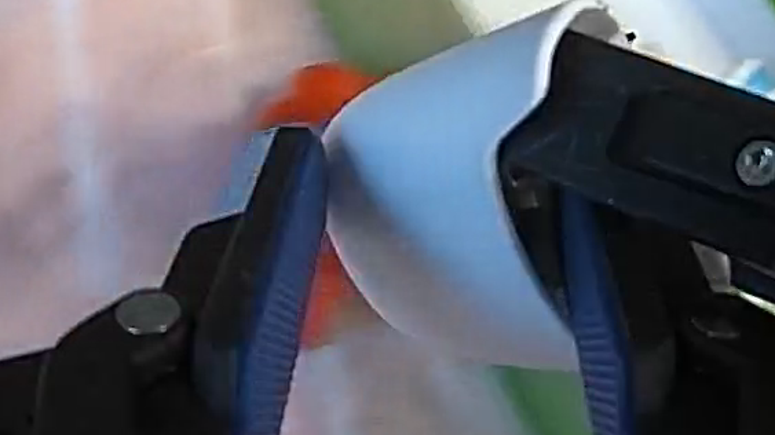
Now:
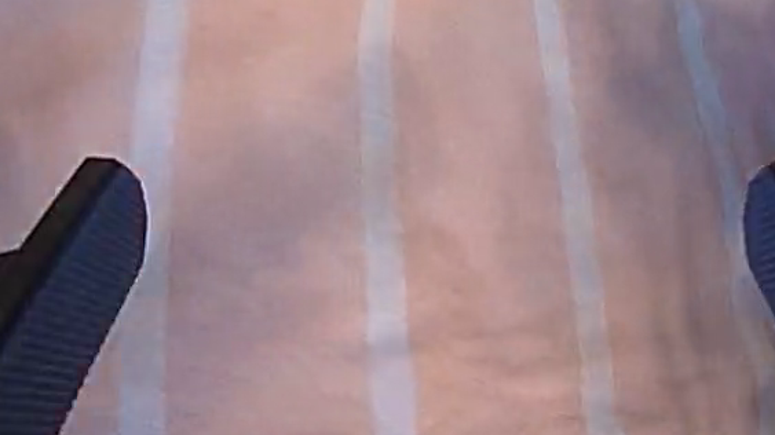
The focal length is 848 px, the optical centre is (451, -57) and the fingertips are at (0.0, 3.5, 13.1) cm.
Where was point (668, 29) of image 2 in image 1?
[57, 195]
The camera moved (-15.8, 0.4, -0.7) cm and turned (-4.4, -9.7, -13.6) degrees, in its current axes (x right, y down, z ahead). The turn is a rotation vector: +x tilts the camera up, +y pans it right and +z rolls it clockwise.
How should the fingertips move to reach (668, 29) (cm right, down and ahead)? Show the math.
In image 1: (57, 195)
Lens distortion: too large to triangulate
Depth ≈ 25.7 cm
Right of the camera ≈ 6.8 cm
Down from the camera ≈ 2.7 cm
Offset = (right, down, depth) - fingertips = (6.8, 2.7, 25.7) - (0.0, 3.5, 13.1) = (6.8, -0.8, 12.6) cm
Between the fingers? no
